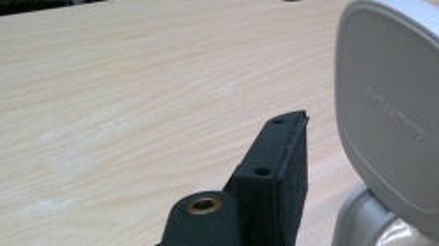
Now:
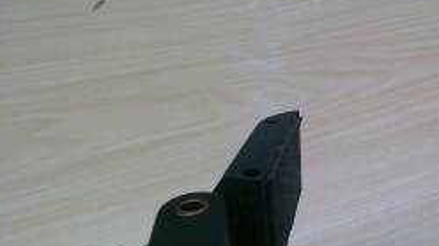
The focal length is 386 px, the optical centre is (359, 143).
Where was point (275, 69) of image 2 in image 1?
[63, 209]
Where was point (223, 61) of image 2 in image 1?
[1, 210]
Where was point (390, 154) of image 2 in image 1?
out of view
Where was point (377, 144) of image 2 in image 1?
out of view
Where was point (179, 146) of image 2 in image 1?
out of view
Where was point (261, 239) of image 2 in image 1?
on the gripper
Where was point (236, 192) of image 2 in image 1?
on the gripper
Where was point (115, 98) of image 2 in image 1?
out of view
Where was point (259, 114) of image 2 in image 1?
out of view
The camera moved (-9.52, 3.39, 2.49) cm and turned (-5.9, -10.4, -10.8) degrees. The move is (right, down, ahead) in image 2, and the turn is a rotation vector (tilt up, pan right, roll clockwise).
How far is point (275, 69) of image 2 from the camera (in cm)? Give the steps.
Same point in image 1: (63, 209)
Lens distortion: small
With the camera's turn undone = (63, 209) rotated by (5.9, 10.4, 10.8) degrees = (160, 120)
Parallax in x = 160 − 275 = -115 px
Pixels from centre = 160 − 359 = -199 px
Depth = (focal length × move right − pixels from centre × move ahead) ÷ parallax = (386 × (-9.52) − (-199) × 2.49) ÷ (-115) = (-3674.72 − (-495.51)) ÷ (-115) = -3179.21 ÷ (-115) = 27.6 cm
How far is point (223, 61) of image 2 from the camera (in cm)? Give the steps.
Same point in image 1: (1, 210)
Lens distortion: small
With the camera's turn undone = (1, 210) rotated by (5.9, 10.4, 10.8) degrees = (113, 111)
Parallax in x = 113 − 223 = -110 px
Pixels from centre = 113 − 359 = -246 px
Depth = (focal length × move right − pixels from centre × move ahead) ÷ parallax = (386 × (-9.52) − (-246) × 2.49) ÷ (-110) = (-3674.72 − (-612.54)) ÷ (-110) = -3062.18 ÷ (-110) = 27.8 cm
